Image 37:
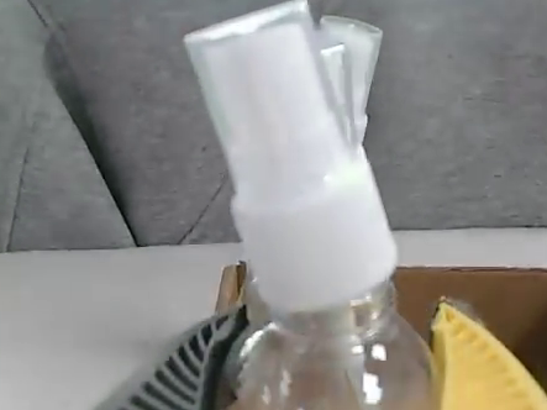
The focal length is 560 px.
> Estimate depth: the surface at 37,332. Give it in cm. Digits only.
27.6
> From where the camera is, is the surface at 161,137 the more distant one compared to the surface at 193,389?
Yep.
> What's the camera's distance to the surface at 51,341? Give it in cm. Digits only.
27.0
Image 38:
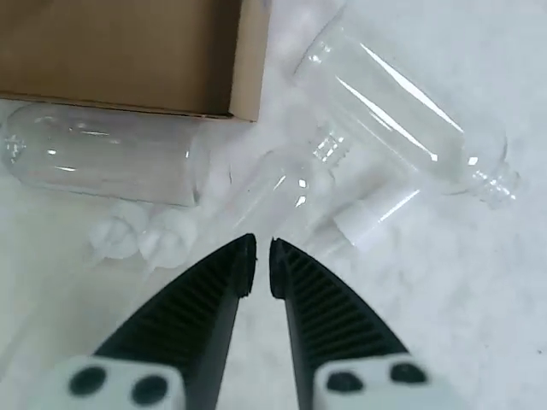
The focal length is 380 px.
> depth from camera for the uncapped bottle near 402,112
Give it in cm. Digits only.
19.2
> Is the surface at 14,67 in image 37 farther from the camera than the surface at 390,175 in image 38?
Yep.
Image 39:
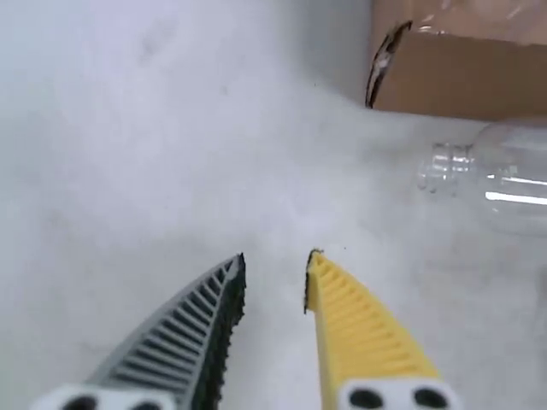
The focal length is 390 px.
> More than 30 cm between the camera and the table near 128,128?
Nope.
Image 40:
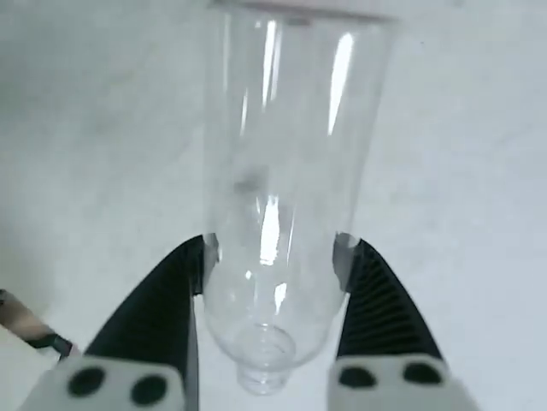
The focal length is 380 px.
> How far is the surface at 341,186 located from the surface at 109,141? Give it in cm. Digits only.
12.3
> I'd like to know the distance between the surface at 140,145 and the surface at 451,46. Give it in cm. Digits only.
16.5
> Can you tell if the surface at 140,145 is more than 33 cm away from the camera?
Nope.
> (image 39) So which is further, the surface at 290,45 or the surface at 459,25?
surface at 290,45
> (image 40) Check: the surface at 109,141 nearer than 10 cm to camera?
Nope.
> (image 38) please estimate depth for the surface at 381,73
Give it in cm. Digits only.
19.0
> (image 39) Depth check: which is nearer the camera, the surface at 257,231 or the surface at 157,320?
surface at 157,320
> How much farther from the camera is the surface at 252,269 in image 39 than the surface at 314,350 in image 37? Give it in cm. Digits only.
5.2
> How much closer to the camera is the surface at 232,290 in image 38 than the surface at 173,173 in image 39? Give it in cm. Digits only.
4.8
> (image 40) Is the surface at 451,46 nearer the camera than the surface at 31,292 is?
Yep.
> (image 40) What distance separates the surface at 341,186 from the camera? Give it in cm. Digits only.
19.1
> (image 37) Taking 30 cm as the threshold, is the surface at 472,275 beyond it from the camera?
Nope.
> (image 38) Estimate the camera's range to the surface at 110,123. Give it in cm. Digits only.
20.9
